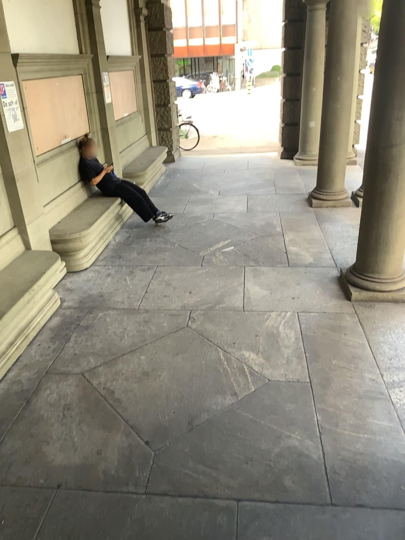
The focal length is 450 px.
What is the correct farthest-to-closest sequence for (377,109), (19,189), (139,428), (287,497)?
(19,189)
(377,109)
(139,428)
(287,497)

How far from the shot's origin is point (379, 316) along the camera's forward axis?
3.96 m

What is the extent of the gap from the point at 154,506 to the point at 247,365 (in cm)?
133

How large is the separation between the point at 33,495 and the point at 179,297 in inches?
91.5

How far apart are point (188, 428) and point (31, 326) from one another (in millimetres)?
1631

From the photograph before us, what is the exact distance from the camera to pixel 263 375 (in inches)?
129

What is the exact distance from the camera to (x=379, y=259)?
409cm

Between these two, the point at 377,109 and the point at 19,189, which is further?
the point at 19,189

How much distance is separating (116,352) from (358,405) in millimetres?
1860

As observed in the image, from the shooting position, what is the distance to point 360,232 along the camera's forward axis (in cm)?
412

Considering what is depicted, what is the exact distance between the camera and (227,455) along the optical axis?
8.61 ft

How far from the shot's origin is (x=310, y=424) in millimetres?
2830

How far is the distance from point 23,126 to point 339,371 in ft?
11.5

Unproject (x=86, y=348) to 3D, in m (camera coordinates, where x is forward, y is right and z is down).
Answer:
(3.69, -0.95, 0.69)

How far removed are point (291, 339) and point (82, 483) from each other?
1.95 meters

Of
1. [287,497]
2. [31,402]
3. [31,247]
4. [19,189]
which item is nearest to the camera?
[287,497]

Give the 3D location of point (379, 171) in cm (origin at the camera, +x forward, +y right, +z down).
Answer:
(383, 152, -80)

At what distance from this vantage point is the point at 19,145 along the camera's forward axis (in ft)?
13.5

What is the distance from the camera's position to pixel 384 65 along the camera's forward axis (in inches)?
147

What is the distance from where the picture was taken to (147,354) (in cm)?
358

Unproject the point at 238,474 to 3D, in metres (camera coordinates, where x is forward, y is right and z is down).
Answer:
(2.49, 0.20, 1.17)

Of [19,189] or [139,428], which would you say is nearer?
[139,428]
